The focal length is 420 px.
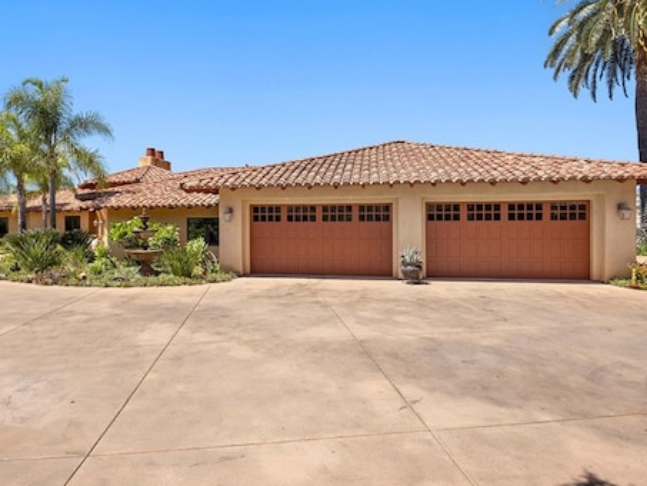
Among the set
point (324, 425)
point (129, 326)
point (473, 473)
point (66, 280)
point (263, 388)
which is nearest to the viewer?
point (473, 473)

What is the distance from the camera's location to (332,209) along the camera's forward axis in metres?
15.7

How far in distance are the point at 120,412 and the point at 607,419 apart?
17.0ft

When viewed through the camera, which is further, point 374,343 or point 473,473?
point 374,343

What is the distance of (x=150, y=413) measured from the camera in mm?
4502

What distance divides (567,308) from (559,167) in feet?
18.6

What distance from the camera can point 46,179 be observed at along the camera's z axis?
2201cm

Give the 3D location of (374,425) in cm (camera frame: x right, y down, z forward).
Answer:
(51, 186, 440)

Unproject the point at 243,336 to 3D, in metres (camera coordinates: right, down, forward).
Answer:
(-1.47, 1.69, 7.56)

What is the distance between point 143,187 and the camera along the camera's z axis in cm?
2319

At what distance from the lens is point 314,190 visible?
1531 cm

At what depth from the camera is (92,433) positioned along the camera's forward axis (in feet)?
13.3

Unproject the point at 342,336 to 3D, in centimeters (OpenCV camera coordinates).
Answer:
(31, 168, 766)

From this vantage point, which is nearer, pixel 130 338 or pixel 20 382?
pixel 20 382

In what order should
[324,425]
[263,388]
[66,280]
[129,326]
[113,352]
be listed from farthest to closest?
[66,280], [129,326], [113,352], [263,388], [324,425]

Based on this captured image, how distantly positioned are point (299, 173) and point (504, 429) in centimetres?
1233

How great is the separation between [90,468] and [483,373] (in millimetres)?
4825

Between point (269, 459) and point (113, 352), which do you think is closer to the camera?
point (269, 459)

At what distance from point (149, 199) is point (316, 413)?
58.3 feet

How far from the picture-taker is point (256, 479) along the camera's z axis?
3445 mm

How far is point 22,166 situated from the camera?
21.3 meters

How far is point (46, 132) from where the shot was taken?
2003cm

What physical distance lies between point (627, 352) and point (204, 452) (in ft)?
22.0
